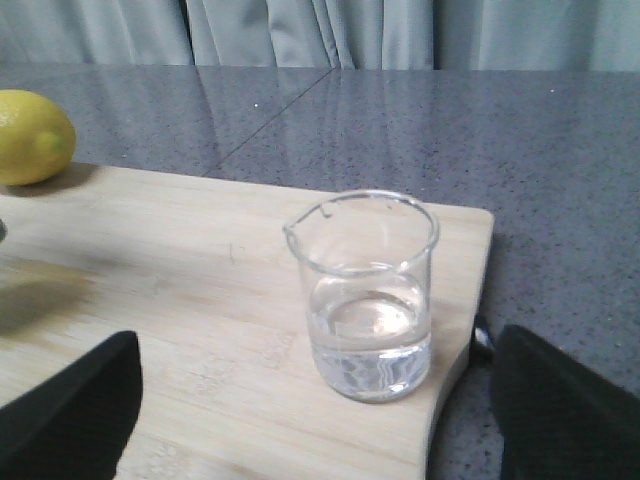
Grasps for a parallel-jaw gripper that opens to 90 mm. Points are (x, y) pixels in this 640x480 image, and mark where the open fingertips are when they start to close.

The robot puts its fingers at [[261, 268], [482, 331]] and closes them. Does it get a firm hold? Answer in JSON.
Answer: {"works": true}

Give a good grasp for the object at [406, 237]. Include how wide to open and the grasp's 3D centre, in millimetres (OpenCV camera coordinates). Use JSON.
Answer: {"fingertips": [[265, 296], [470, 287]], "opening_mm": 77, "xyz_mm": [16, 23, 184]}

